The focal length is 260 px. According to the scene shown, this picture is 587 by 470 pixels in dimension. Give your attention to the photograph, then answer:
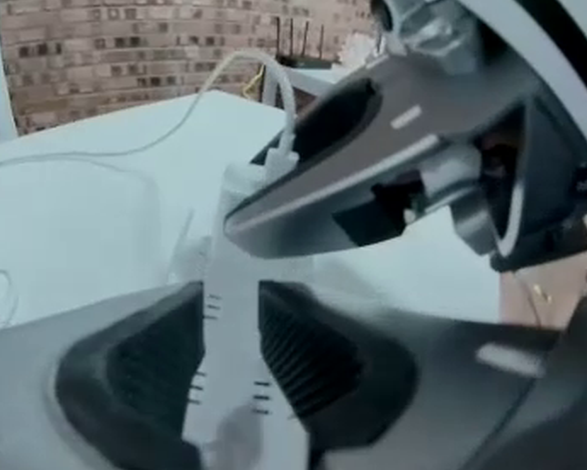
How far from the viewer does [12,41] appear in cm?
37.7

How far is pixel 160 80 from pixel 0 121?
2.261ft

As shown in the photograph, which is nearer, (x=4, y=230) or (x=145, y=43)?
(x=4, y=230)

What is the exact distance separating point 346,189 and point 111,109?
1.174 m

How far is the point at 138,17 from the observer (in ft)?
2.030

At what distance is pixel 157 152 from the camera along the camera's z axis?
0.942 feet

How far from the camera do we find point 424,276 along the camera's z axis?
0.744 ft

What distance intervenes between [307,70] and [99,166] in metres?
0.992

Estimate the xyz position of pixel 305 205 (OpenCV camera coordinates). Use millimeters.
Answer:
(4, -10, 87)

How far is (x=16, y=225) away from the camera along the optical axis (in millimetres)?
150

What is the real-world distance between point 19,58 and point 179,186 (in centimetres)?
105.8

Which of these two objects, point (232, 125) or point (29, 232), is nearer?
point (29, 232)

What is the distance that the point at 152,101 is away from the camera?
34.99 inches

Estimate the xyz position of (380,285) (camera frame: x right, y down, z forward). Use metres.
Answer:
(0.068, 0.040, 0.213)

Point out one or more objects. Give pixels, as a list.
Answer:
- white power strip (223, 320)

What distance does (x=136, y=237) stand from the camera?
0.623ft

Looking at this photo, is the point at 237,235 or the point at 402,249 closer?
the point at 237,235

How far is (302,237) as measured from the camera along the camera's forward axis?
0.101m
